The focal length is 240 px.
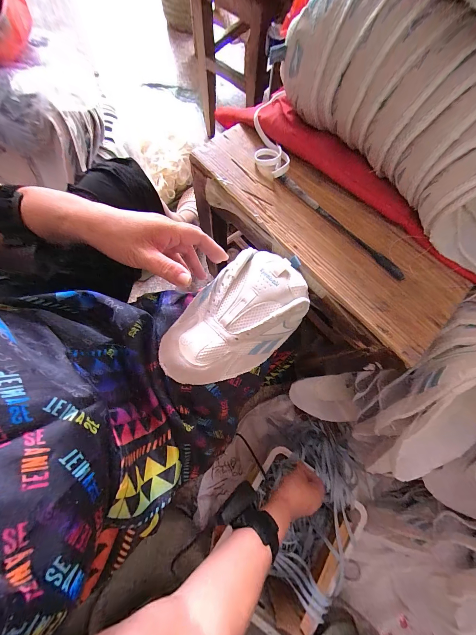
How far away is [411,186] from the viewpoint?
1.037ft

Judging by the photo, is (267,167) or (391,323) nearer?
(391,323)

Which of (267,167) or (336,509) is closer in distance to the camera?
(267,167)

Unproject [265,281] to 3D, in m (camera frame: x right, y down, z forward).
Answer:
(0.034, -0.045, 0.304)

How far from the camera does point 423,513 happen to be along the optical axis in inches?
21.12

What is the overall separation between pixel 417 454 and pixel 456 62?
495 millimetres

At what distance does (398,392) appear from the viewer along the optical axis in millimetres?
411

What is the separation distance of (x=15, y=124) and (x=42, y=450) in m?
0.751

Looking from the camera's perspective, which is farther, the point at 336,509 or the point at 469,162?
the point at 336,509

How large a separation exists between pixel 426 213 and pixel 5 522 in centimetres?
46.8

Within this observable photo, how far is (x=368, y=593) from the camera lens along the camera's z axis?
1.948 feet

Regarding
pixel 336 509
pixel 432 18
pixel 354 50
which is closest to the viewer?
pixel 432 18

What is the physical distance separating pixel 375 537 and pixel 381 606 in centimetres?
20.9

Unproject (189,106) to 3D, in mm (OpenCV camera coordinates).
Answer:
(-173, -742, 861)

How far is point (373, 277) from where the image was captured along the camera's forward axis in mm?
333

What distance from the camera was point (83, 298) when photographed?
1.130 feet

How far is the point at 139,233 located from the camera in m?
0.255

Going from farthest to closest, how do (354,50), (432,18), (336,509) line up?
(336,509) > (354,50) > (432,18)

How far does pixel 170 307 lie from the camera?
378 millimetres

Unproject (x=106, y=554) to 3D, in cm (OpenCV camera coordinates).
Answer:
(-13.4, 24.0, 24.7)

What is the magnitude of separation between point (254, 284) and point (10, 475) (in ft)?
0.857

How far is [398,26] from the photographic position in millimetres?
260

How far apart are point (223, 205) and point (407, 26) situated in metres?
0.266
